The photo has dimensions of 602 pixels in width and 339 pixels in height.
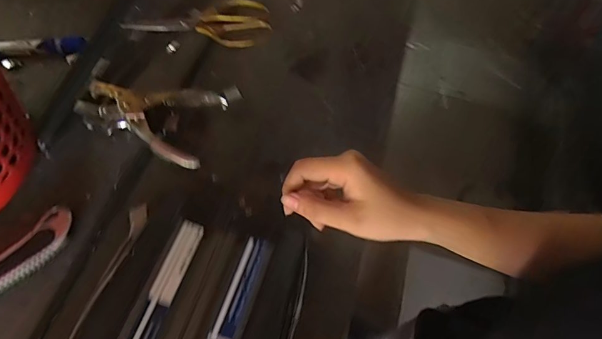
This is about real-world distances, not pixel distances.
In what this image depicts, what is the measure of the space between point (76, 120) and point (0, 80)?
0.096m

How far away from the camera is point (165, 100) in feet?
1.524

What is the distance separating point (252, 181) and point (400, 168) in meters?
1.508

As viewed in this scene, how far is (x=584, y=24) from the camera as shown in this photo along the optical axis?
130.0cm

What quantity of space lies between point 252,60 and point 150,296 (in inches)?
12.75

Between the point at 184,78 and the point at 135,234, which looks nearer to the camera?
the point at 135,234

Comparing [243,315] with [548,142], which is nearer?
[243,315]

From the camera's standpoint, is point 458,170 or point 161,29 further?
point 458,170

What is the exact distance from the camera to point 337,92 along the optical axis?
1.686 ft

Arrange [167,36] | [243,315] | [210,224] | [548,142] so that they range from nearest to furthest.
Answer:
[243,315] → [210,224] → [167,36] → [548,142]

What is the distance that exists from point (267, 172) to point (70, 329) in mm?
241

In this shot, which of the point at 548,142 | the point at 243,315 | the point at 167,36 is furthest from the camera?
the point at 548,142

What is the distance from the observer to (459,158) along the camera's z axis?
1845 mm

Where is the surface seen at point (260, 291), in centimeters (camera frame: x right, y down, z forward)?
(-3.7, 11.1, 36.1)

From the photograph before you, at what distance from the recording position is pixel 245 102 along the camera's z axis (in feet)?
1.645

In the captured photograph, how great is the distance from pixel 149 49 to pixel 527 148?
1737mm

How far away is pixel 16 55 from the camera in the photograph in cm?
48.0

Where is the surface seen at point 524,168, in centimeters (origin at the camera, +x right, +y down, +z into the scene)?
(99.7, -0.4, 178.6)

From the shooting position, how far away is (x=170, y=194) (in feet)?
1.368

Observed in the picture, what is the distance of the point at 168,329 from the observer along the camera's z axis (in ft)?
1.107

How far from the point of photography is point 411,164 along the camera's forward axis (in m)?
1.849

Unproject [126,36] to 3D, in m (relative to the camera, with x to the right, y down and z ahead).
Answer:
(-0.223, -0.170, 0.510)

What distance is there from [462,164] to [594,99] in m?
0.546
